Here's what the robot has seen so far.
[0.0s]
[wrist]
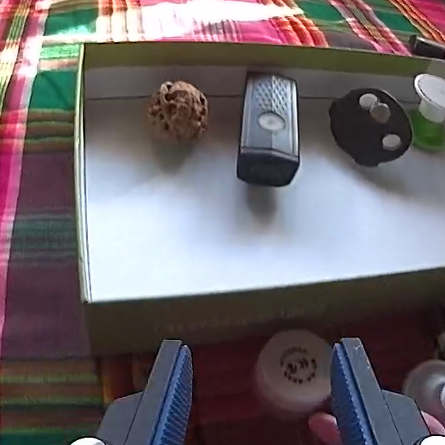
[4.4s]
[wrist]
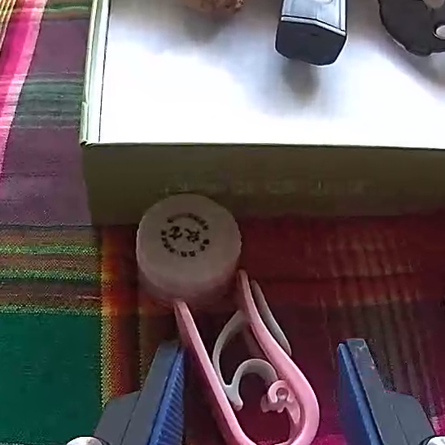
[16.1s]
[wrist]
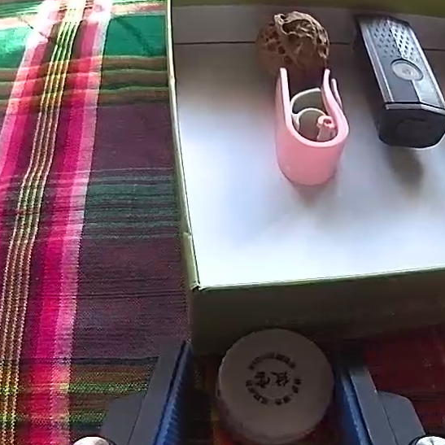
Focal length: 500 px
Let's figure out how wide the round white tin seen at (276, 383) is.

3 centimetres

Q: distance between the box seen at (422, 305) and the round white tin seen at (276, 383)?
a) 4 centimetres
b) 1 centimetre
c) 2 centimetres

a

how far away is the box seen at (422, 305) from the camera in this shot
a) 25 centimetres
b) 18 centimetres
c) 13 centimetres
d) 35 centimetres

c

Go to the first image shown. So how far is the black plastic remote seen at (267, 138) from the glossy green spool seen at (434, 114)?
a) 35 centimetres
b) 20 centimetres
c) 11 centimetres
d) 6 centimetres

c

